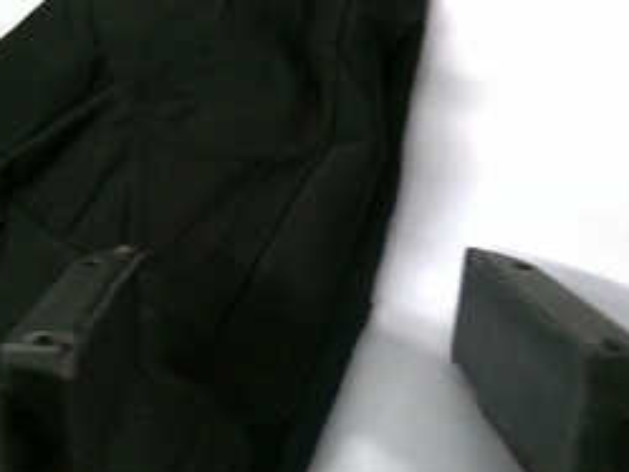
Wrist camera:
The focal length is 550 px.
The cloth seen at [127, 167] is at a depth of 5.3 inches.
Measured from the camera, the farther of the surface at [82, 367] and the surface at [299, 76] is the surface at [299, 76].
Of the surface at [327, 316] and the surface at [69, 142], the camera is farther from the surface at [69, 142].
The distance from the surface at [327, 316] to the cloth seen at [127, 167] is 2.5 inches.
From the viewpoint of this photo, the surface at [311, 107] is 5.3 inches away.
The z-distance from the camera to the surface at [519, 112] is 5.3 inches.
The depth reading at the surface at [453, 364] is 4.4 inches.
